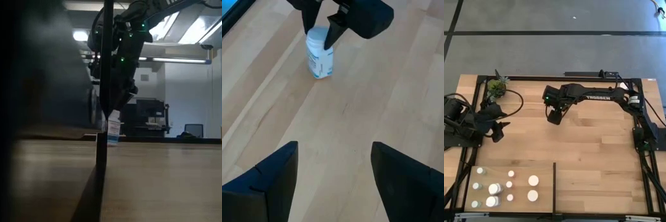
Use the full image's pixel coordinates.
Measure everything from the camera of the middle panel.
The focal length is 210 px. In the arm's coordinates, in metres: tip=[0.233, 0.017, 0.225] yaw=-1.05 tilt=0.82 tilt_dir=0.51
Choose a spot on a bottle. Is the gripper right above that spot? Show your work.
Bottle: at (318, 56)
Where the gripper would land: (321, 199)
Gap right in the picture ~ -0.004 m
Gap up in the picture ~ 0.226 m
Picture right, in the arm's axes = (cos(yaw), sin(yaw)) = (cos(-1.05), sin(-1.05)) = (0.498, -0.867)
Picture up, in the arm's axes = (-sin(yaw), cos(yaw)) = (0.867, 0.498)
Move = gap right * picture right + gap up * picture up = -0.004 * (0.498, -0.867) + 0.226 * (0.867, 0.498) = (0.194, 0.116) m
Goal = tip + move = (0.233, 0.017) + (0.194, 0.116) = (0.427, 0.133) m
Length of the move = sqrt(0.194**2 + 0.116**2) = 0.226 m
Lined up (within 0.02 m)? 0.226 >= 0.02, so no
